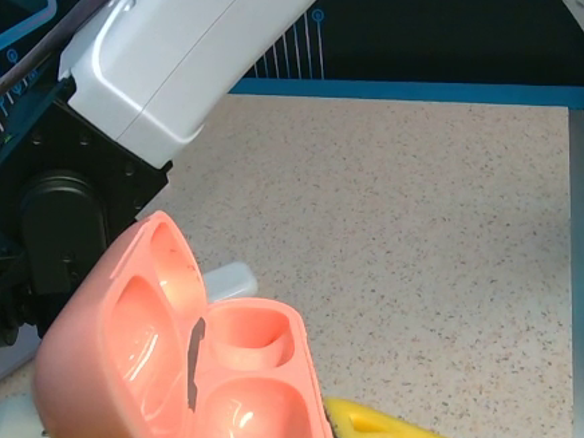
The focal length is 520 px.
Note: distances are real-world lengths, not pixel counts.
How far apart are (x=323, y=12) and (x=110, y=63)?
612 millimetres

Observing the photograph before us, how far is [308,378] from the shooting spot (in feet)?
0.263

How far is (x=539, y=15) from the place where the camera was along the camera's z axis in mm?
662

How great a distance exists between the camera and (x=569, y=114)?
2.178 ft

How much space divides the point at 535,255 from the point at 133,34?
15.89 inches

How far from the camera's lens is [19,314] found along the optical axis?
0.254m

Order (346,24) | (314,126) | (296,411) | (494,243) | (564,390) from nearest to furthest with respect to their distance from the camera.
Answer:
(296,411) → (564,390) → (494,243) → (314,126) → (346,24)

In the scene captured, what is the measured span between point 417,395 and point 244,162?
364 mm

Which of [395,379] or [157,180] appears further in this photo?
[395,379]

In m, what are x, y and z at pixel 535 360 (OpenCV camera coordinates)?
(0.177, 0.104, 0.393)

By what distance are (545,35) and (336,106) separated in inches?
10.46

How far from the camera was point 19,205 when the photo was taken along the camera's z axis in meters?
0.203

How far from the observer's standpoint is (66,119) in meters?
0.192

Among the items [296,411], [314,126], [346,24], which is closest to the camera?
[296,411]

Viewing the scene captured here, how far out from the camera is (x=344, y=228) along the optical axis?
20.92 inches

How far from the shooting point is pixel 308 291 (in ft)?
1.545

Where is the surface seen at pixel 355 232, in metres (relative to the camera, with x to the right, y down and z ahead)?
(0.062, 0.014, 0.524)

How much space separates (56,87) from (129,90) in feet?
0.093

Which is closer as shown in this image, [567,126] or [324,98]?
[567,126]

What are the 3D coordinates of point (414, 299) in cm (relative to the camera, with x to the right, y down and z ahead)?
(10.3, 6.8, 45.1)

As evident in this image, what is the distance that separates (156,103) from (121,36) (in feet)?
0.091

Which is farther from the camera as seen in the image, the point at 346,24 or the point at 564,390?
the point at 346,24

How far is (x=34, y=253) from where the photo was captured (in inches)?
8.09
